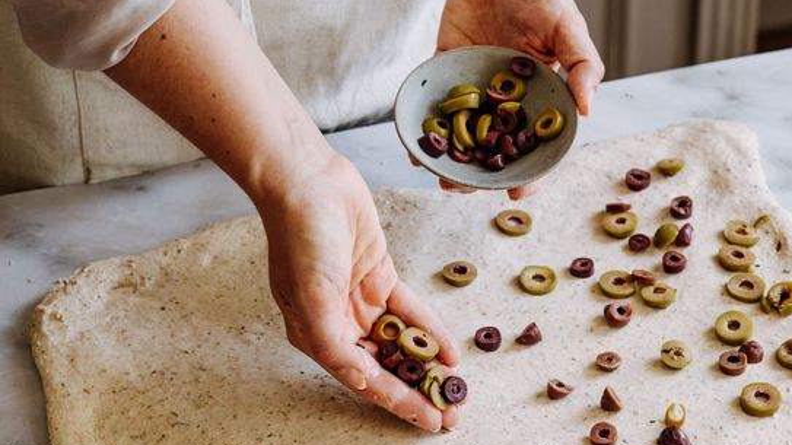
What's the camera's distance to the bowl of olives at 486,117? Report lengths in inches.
About 55.8 in from the camera.
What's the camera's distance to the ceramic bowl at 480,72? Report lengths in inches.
About 57.2 in from the camera.
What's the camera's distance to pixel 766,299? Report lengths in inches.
About 55.0 in from the camera.
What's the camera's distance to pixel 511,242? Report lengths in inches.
About 57.6 in from the camera.
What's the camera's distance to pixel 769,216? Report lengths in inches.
About 57.7 in from the camera.
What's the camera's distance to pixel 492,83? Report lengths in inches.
About 57.0 in from the camera.
